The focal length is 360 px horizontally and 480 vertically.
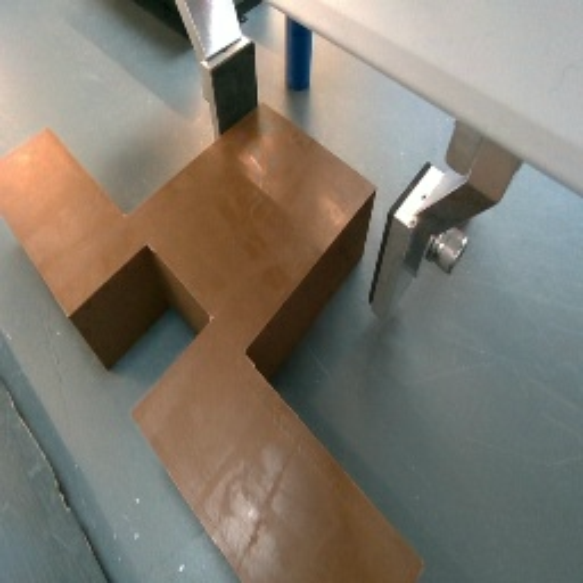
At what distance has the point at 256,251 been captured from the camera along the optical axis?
0.391 ft

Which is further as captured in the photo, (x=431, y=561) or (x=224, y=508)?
(x=431, y=561)

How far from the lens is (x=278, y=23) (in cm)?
24.3

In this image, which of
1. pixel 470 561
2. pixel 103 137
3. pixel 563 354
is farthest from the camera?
pixel 103 137

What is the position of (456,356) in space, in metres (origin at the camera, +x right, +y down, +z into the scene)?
(0.066, 0.019, 0.135)

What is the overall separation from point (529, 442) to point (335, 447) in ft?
0.219

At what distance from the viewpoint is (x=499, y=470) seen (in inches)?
4.61

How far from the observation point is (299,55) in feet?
0.645

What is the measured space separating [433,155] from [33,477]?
0.197 m

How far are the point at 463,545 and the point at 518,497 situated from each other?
2.3cm

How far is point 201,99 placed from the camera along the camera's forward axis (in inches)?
8.14

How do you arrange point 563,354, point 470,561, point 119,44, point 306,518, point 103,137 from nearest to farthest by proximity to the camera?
point 306,518, point 470,561, point 563,354, point 103,137, point 119,44

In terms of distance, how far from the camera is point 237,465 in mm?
90

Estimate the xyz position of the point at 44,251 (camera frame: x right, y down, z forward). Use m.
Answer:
(-0.082, -0.010, 0.120)

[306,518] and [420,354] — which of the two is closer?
[306,518]

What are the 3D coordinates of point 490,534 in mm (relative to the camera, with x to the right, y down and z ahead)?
(64, 57, 109)

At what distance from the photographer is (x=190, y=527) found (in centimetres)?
11.1

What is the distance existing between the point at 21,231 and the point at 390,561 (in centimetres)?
13.9

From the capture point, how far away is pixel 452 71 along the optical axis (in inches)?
2.46

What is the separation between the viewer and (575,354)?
13.5 centimetres

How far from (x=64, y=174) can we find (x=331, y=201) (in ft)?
0.337

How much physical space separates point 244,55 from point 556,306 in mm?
152
